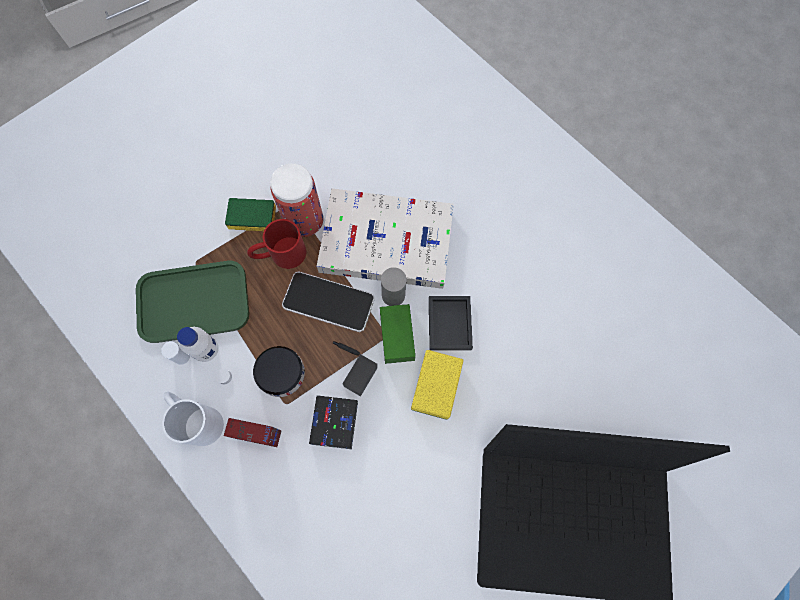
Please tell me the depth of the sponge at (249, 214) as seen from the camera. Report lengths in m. 1.052 m
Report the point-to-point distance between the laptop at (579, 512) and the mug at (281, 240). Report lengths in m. 0.712 m
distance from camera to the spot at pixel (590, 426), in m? 0.969 m
